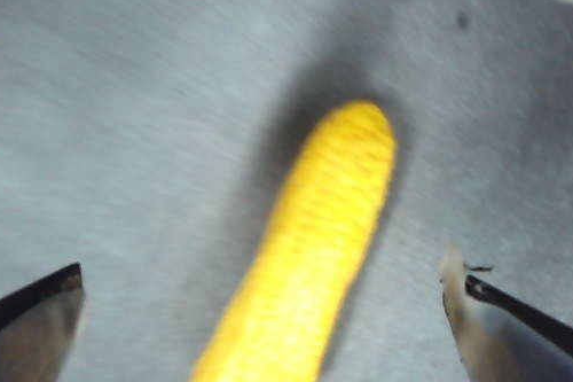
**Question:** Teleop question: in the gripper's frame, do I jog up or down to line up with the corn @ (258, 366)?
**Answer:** down

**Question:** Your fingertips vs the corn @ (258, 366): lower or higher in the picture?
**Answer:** higher

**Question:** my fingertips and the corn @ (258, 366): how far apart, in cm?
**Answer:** 5.8 centimeters

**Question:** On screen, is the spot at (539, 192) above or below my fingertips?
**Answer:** above

